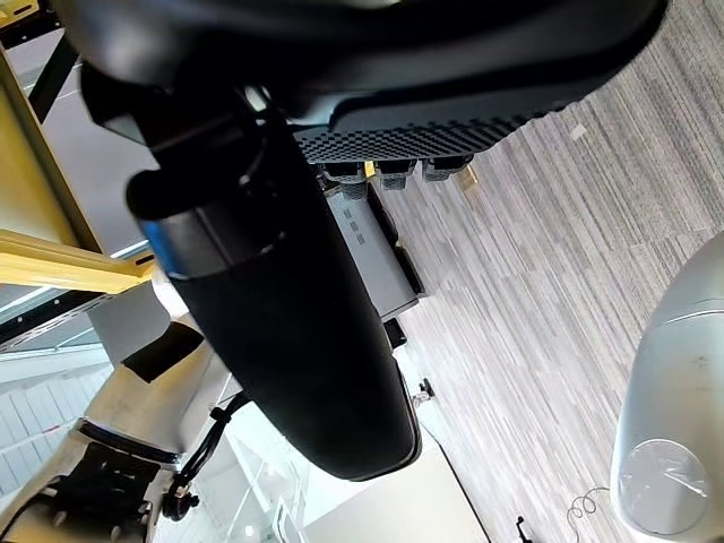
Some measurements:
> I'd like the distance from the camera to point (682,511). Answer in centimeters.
~15.4 cm
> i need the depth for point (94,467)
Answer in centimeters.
~23.3 cm
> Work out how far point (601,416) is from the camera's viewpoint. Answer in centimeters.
~110.0 cm
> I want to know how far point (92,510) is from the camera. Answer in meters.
~0.220 m
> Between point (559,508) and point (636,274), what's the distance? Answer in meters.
~1.543 m
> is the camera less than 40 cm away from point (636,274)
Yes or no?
no
